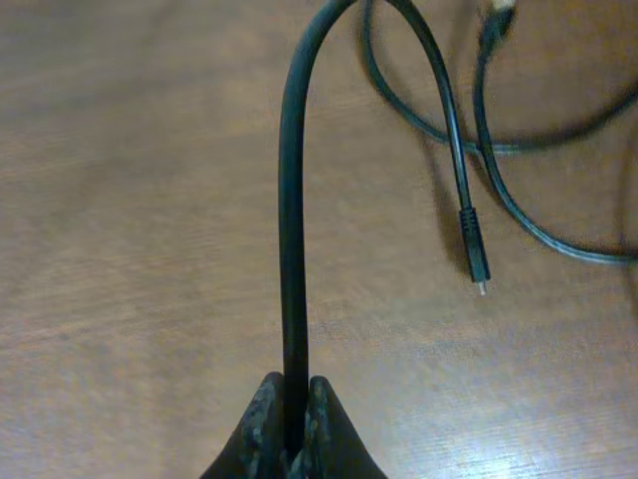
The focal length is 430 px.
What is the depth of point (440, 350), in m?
0.238
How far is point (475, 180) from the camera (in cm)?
24.8
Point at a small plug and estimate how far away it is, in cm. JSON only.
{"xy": [472, 237], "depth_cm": 23.4}
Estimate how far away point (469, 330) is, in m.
0.238
